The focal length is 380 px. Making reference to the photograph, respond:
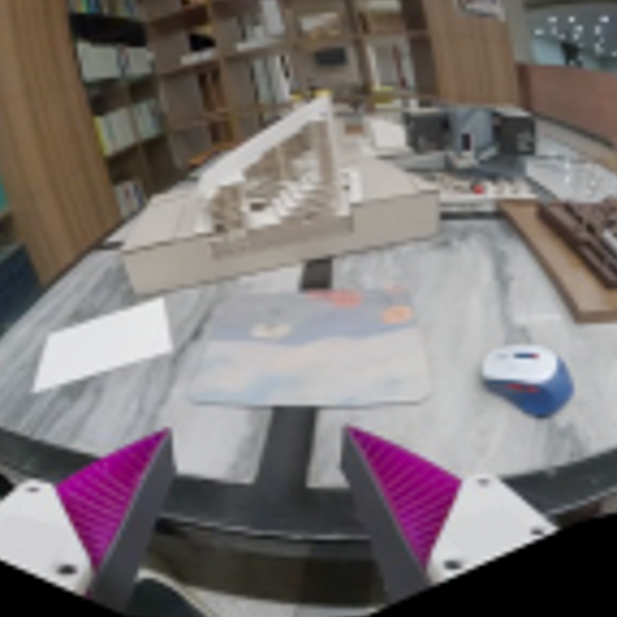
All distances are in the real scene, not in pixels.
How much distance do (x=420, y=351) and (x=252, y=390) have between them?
0.189m

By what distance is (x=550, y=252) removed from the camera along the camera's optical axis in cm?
54.0

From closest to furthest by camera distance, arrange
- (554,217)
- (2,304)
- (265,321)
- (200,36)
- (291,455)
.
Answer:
(291,455) → (265,321) → (554,217) → (2,304) → (200,36)

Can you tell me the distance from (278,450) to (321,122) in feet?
1.499

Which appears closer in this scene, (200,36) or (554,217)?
(554,217)

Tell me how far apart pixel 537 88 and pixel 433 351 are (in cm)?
731.4

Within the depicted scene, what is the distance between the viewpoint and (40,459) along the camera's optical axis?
0.997ft

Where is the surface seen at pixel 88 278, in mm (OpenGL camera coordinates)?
(-448, 59, -680)

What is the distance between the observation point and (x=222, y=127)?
11.084ft

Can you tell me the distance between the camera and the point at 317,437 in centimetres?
33.0

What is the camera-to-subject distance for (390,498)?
10.5 centimetres

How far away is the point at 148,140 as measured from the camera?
8.243ft

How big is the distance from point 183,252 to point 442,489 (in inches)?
21.15

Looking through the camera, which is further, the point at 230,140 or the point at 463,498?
the point at 230,140

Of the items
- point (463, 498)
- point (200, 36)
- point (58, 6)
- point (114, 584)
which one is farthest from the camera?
point (200, 36)

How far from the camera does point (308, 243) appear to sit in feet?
1.978

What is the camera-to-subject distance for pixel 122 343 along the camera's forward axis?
18.79 inches

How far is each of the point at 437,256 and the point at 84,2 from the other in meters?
2.519

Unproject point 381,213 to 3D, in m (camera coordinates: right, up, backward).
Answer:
(0.124, 0.153, -0.602)

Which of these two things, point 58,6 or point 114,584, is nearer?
point 114,584

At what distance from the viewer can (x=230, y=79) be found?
254.2 cm

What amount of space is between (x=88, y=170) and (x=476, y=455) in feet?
6.880

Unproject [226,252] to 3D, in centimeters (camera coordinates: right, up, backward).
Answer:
(-12.8, 8.8, -58.0)
